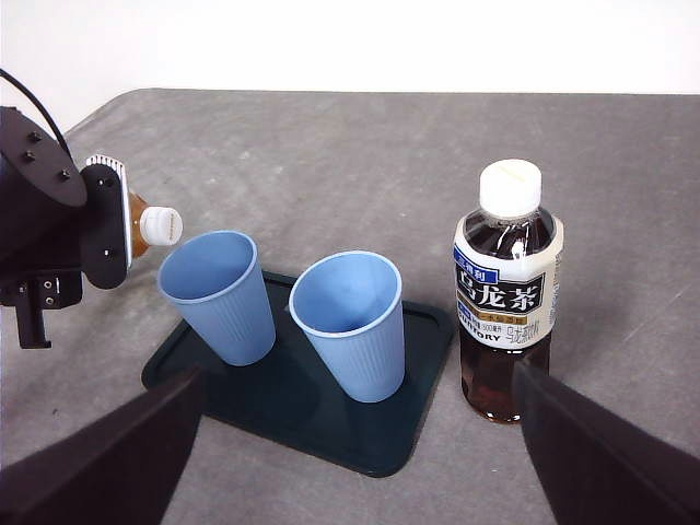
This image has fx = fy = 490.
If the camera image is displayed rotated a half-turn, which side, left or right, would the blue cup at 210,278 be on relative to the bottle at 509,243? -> right
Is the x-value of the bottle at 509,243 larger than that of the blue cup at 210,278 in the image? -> yes
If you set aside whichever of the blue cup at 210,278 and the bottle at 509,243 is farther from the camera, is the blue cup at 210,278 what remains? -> no
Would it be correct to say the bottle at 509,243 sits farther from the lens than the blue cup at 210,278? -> no
